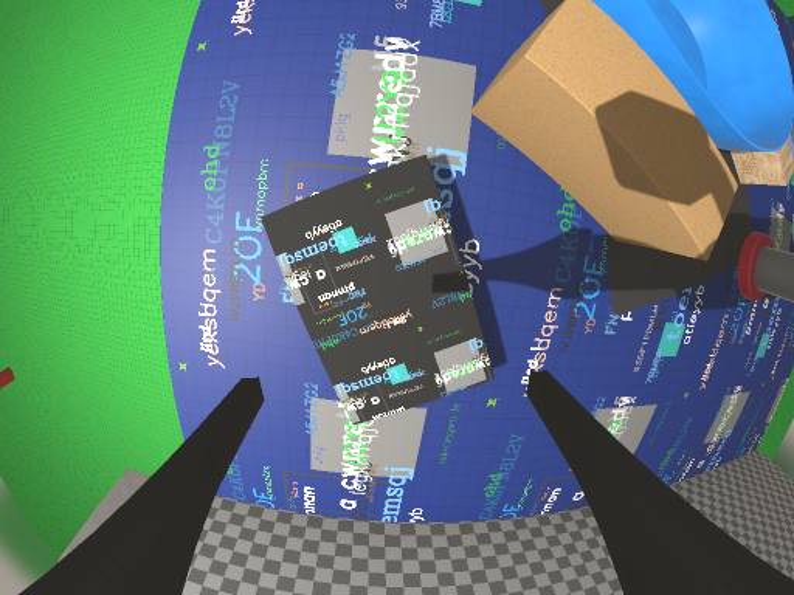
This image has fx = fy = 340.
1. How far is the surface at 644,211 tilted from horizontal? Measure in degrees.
90
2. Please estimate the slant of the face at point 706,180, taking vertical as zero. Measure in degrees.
90
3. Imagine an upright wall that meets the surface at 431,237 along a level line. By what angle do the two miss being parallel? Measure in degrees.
90
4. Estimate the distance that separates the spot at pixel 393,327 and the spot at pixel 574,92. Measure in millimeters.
183
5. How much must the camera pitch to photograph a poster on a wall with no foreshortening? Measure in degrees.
75
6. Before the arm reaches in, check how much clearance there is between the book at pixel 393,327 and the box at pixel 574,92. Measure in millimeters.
53
